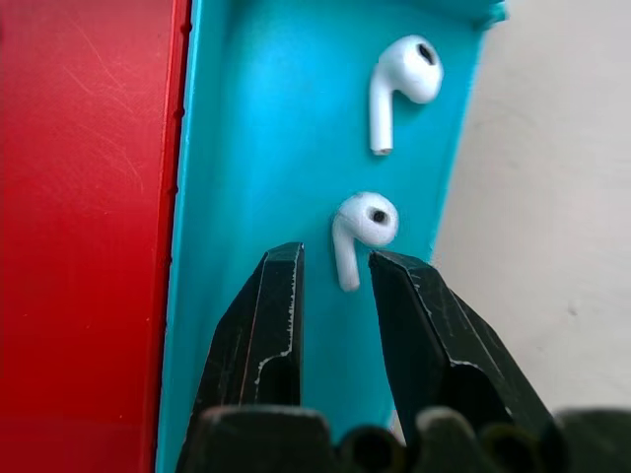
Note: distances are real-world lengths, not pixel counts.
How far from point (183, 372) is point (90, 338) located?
2.9 centimetres

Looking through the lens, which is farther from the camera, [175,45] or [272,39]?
[272,39]

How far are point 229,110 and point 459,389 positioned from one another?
0.280 feet

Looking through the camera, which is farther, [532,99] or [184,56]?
[532,99]

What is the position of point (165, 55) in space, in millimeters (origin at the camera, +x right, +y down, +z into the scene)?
(-37, -45, 97)

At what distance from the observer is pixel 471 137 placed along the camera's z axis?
11.8 centimetres

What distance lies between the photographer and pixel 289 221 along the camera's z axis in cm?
11.6

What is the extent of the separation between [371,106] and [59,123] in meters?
0.08

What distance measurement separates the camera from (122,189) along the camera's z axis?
3.96 inches

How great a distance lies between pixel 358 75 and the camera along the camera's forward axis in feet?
0.36

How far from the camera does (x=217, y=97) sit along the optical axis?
98 mm

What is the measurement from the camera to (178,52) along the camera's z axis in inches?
3.18

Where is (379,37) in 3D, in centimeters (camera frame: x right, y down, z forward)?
(1.9, -5.6, 11.0)

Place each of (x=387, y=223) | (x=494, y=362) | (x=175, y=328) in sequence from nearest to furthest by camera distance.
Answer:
(x=494, y=362), (x=175, y=328), (x=387, y=223)

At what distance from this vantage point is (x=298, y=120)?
0.11m

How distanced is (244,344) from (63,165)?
0.07 metres

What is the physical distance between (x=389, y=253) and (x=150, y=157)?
0.216 feet

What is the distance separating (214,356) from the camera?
6.1cm

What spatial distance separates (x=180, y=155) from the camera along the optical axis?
0.08m

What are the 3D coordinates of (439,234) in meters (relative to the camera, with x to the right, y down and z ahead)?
(0.040, 0.000, 0.123)

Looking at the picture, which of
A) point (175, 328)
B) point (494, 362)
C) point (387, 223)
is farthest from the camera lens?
point (387, 223)

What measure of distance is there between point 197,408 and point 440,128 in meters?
0.10

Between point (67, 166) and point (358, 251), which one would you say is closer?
point (67, 166)
